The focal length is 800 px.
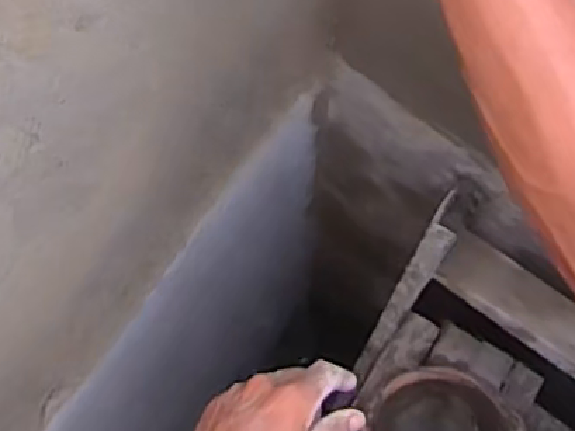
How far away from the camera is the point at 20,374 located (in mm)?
727

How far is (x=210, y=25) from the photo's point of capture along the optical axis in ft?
2.056

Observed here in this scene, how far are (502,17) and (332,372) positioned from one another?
0.846 ft

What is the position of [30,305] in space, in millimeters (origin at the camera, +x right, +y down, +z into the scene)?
(-206, 72, 640)

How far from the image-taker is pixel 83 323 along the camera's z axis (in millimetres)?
798

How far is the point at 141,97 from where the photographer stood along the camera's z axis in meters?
0.585

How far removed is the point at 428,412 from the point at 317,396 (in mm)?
916

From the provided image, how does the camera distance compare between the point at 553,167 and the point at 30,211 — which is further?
the point at 30,211

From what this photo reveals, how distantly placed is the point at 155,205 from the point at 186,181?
52 millimetres

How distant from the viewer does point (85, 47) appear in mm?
479

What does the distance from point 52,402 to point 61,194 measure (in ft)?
1.212

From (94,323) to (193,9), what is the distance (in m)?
0.380

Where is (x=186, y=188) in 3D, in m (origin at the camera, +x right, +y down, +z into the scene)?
(-0.103, -0.027, 0.820)

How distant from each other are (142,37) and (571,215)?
11.88 inches

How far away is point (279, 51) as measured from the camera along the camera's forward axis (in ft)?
2.698

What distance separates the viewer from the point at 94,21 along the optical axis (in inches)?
18.69

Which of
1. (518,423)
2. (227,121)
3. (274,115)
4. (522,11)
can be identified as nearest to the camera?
(522,11)

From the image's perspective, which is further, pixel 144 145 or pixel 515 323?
pixel 515 323

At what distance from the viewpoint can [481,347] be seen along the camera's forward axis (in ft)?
4.579

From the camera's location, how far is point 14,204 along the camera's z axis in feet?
1.696

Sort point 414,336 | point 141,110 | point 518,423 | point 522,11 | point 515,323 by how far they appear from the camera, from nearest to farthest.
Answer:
point 522,11
point 141,110
point 515,323
point 518,423
point 414,336

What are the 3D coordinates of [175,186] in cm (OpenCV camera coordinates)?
(-10.9, -2.8, 78.4)
